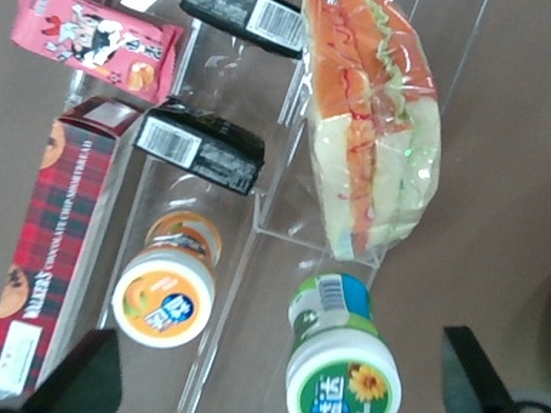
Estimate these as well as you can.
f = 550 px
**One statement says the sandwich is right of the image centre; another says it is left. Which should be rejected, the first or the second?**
the second

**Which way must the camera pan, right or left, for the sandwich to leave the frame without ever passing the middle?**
left

